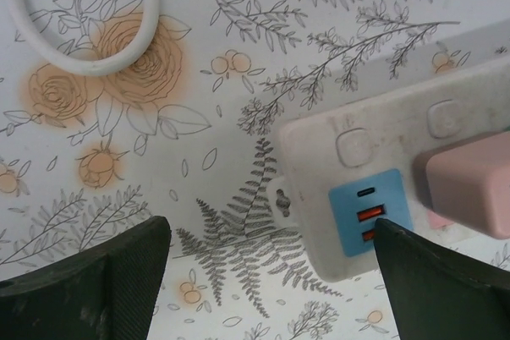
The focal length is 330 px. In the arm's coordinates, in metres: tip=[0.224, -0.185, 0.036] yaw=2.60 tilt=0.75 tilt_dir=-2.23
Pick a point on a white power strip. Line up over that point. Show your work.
White power strip: at (359, 139)
Spot straight below the gripper: (265, 211)
Error right in the image ≈ 0.038 m
Error up in the image ≈ 0.037 m
Image right, in the arm's axes = (cos(yaw), sin(yaw)) = (cos(2.60), sin(2.60)) = (-0.857, 0.516)
Image up, in the arm's axes = (-sin(yaw), cos(yaw)) = (-0.516, -0.857)
Move = error right · image right + error up · image up = 0.038 · (-0.857, 0.516) + 0.037 · (-0.516, -0.857) = (-0.052, -0.012) m
Target = tip + move = (0.224, -0.185) + (-0.052, -0.012) = (0.172, -0.197) m
Length of the move = √((-0.052)² + (-0.012)²) = 0.053 m
Lined up already (within 0.02 m)? 0.053 ≥ 0.02, so no
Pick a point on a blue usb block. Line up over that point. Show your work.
Blue usb block: at (364, 200)
Spot straight below the gripper: (265, 211)
Error right in the image ≈ 0.041 m
Error up in the image ≈ 0.011 m
Image right, in the arm's axes = (cos(yaw), sin(yaw)) = (cos(2.60), sin(2.60)) = (-0.857, 0.516)
Image up, in the arm's axes = (-sin(yaw), cos(yaw)) = (-0.516, -0.857)
Move = error right · image right + error up · image up = 0.041 · (-0.857, 0.516) + 0.011 · (-0.516, -0.857) = (-0.041, 0.012) m
Target = tip + move = (0.224, -0.185) + (-0.041, 0.012) = (0.183, -0.173) m
Length of the move = √((-0.041)² + 0.012²) = 0.043 m
Lined up already (within 0.02 m)? 0.043 ≥ 0.02, so no
